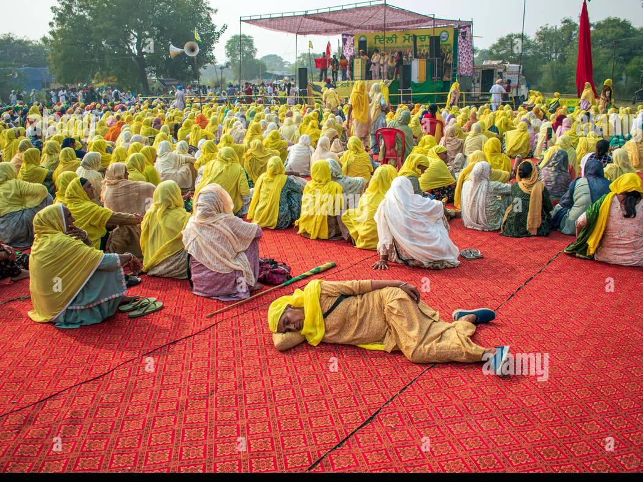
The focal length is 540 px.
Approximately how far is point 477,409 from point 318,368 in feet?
3.47

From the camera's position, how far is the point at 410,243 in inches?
213

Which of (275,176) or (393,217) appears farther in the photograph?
(275,176)

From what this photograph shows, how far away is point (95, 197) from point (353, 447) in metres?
4.97

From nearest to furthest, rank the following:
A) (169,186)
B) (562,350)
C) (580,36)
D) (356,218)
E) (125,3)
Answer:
(562,350) < (169,186) < (356,218) < (580,36) < (125,3)

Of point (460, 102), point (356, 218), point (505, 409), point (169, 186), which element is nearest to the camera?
point (505, 409)

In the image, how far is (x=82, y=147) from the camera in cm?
1067

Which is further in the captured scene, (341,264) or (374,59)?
(374,59)

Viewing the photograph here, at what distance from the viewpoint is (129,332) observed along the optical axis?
13.7 ft

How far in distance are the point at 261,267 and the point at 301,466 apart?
8.75 feet

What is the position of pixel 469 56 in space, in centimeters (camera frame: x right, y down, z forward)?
(630, -787, 2296)

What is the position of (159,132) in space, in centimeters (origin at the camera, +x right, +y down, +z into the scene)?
(-302, -204, 1023)

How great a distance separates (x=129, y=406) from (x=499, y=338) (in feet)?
8.33

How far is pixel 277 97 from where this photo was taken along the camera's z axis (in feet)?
76.9

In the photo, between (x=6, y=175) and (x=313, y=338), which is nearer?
(x=313, y=338)

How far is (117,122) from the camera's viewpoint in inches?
535

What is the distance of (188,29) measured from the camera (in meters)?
35.8

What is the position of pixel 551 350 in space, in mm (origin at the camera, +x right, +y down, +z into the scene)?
(1580, 750, 3701)

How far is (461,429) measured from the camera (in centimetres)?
290

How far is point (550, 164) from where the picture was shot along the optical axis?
7881mm

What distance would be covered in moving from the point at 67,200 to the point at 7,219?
1.53m

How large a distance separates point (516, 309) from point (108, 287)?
3276mm

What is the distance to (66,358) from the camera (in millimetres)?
3790
